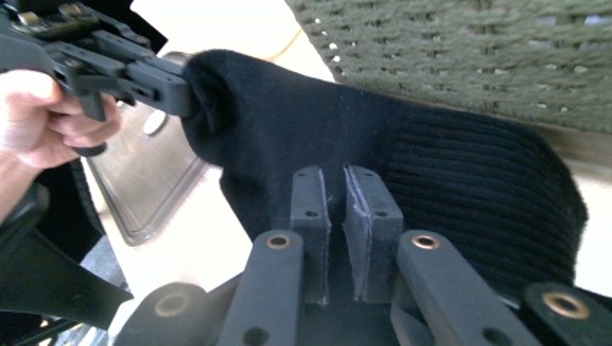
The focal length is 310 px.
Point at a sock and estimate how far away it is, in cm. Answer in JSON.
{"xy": [477, 178], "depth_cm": 10.1}
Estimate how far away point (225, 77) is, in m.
0.190
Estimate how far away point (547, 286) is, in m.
0.057
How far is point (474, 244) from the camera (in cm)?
9.4
